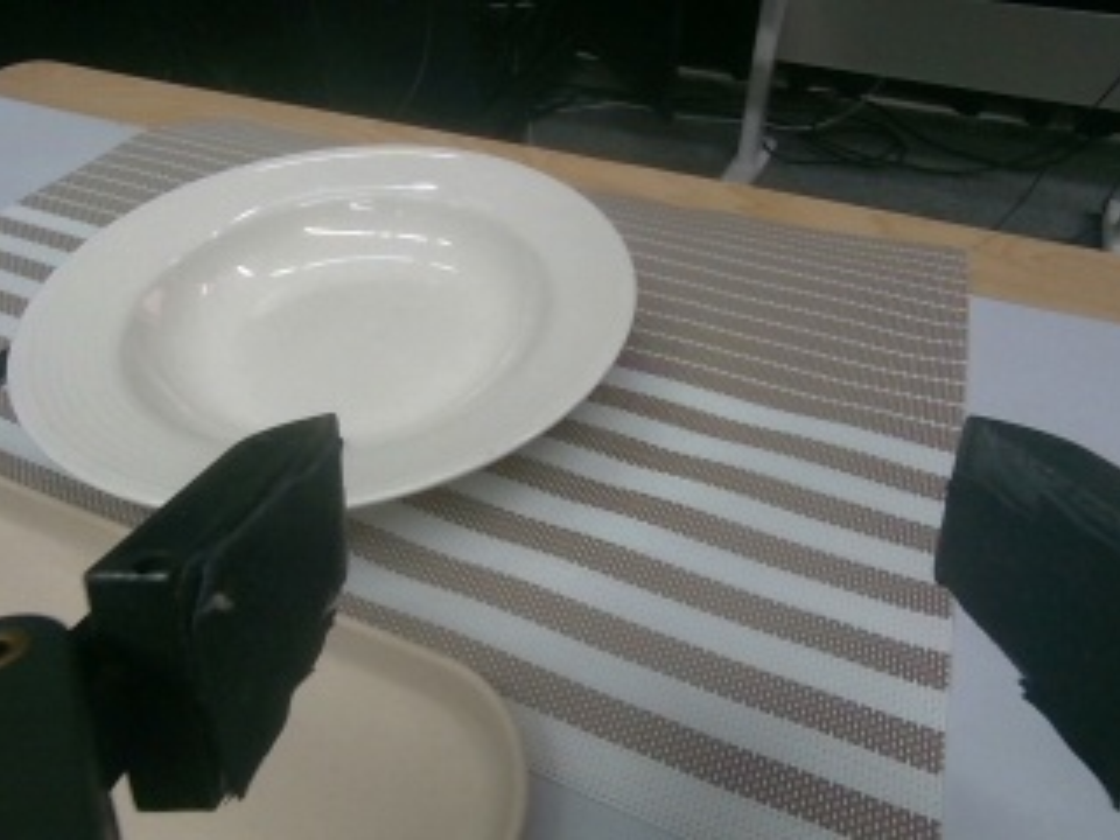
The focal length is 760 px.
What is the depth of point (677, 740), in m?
0.190
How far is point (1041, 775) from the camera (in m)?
0.184
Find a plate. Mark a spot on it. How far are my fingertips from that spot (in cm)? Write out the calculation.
Where the fingertips would meet: pixel (626, 464), depth ~ 11.2 cm
Plate: pixel (383, 285), depth ~ 31.5 cm
Ahead = object depth - fingertip depth = 31.5 - 11.2 = 20.3 cm
Right of the fingertips ~ -8.5 cm
Down from the fingertips ~ -6.2 cm
Straight-line distance = sqrt(ahead**2 + right**2 + down**2) = sqrt(20.3**2 + (-8.5)**2 + (-6.2)**2) = 22.9 cm
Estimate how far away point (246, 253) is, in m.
0.316
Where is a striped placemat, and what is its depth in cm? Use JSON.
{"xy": [666, 572], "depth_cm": 22.5}
